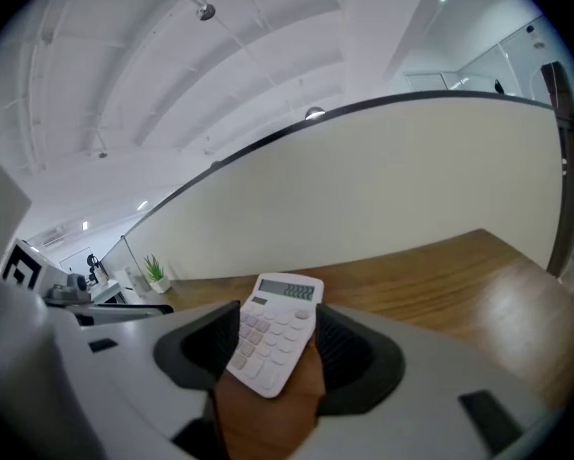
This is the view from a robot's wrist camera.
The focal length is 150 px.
<question>Determine whether the point at (177,275) or the calculator at (277,335) is closer to the camera.</question>
<answer>That would be the calculator at (277,335).</answer>
<question>Find the distance between the point at (417,239) and the camera. (Unit: centimeters)</question>
<answer>23 centimetres from the camera.</answer>
<question>What is the Euclidean distance between the point at (239,204) and the calculator at (277,335) (centimeters)?</question>
<answer>Roughly 24 centimetres in a straight line.</answer>
<question>How far apart, point to point, are the point at (177,275) and the point at (417,239) (centimeters)?</question>
<answer>My estimate is 69 centimetres.</answer>
<question>Find the distance between the point at (281,277) and the camera. (Unit: centimeters)</question>
<answer>Depth: 23 centimetres.</answer>
